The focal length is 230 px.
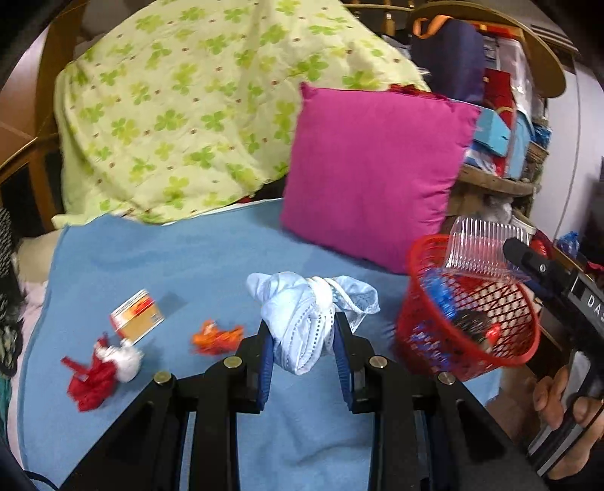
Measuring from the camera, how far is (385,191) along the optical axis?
1.221ft

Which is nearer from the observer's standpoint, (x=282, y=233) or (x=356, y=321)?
(x=356, y=321)

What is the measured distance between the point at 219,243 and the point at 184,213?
0.999 feet

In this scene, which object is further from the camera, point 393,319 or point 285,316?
point 393,319

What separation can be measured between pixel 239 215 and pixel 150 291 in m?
0.370

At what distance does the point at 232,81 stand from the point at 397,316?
1001mm

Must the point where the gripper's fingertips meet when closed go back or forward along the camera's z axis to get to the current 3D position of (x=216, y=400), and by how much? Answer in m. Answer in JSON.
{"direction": "back", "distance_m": 0.074}

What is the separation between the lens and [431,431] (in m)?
0.050

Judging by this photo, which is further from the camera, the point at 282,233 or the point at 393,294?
the point at 282,233

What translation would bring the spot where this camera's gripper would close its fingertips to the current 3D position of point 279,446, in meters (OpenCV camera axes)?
(-0.024, 0.171, 0.064)

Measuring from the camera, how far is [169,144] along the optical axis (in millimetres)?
724

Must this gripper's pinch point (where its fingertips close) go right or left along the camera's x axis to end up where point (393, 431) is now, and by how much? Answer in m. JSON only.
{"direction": "right", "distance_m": 0.024}

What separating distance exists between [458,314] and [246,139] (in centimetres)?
89.0

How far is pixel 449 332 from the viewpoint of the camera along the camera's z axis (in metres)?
0.183

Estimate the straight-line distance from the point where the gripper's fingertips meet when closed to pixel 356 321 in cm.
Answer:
3.3

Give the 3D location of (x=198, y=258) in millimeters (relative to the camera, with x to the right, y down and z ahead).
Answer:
(-227, -4, 477)

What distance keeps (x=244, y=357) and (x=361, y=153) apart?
1.302 feet

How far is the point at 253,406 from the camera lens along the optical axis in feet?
0.209

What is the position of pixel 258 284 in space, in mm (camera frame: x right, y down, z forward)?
(-25, 14, 132)

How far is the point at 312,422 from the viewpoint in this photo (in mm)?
223

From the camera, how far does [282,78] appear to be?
58.8cm

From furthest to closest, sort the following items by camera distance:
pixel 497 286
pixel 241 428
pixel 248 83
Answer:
pixel 248 83 → pixel 497 286 → pixel 241 428

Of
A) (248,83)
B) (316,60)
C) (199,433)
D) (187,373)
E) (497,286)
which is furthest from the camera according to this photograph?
(248,83)

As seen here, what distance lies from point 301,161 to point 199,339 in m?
0.394

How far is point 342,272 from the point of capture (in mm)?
457

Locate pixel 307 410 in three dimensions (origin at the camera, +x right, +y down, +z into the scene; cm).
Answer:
(0.7, 18.0, 23.5)

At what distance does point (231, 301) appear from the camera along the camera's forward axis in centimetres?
37.8
